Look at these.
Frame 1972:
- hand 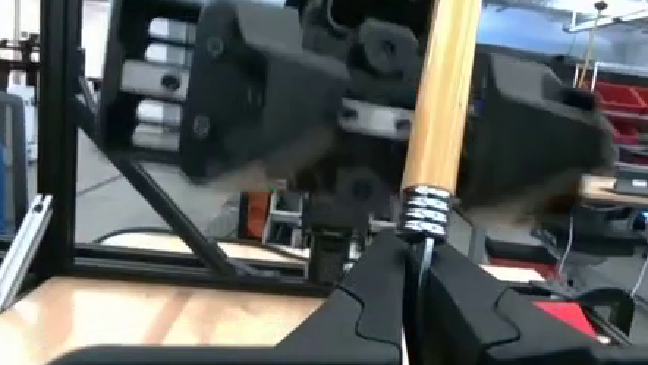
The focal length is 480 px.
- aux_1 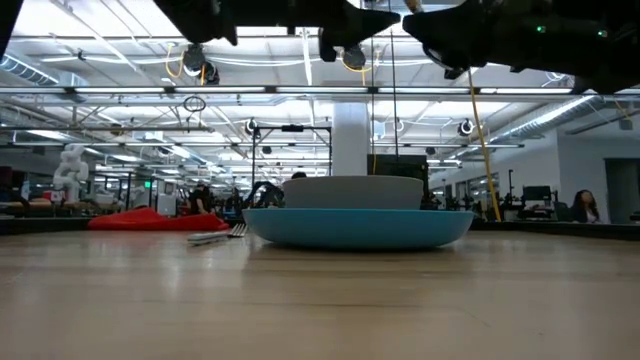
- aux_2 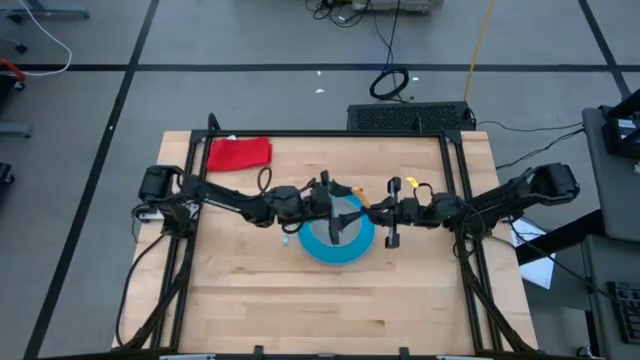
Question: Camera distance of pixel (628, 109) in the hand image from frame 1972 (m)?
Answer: 4.14

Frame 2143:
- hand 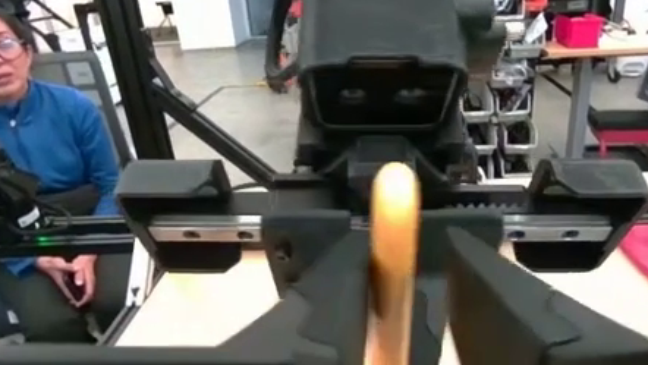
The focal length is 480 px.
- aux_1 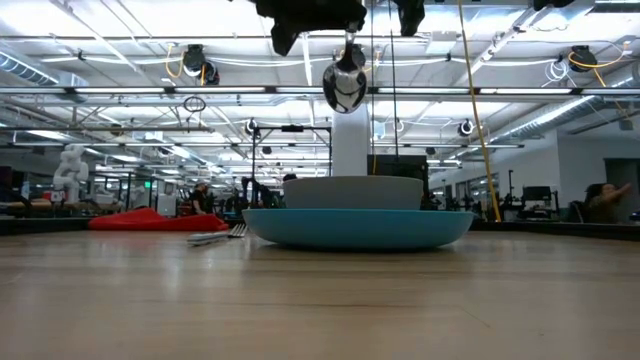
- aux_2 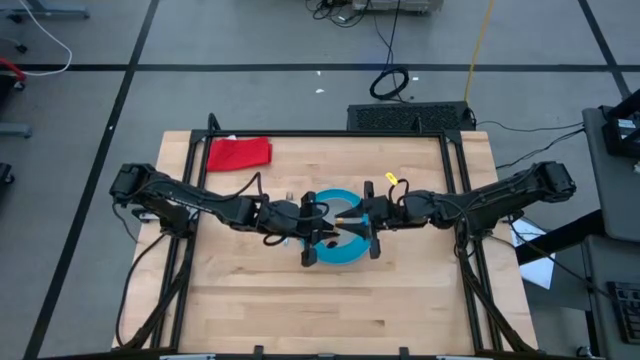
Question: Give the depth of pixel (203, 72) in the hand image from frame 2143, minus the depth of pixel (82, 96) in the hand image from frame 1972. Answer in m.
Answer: 4.50

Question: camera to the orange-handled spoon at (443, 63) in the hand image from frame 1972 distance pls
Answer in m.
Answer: 0.10

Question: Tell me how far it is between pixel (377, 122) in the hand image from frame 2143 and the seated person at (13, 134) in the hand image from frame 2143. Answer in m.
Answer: 1.23

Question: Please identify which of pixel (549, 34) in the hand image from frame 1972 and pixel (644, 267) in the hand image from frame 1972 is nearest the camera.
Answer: pixel (644, 267) in the hand image from frame 1972

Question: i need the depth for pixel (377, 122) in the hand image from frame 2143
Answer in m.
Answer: 0.16

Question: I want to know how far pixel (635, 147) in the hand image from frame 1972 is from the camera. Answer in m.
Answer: 3.63

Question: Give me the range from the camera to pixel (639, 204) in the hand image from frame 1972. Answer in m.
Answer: 2.13

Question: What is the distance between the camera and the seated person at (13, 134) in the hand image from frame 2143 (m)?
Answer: 1.14

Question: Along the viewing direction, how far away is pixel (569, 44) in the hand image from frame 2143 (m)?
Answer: 1.96

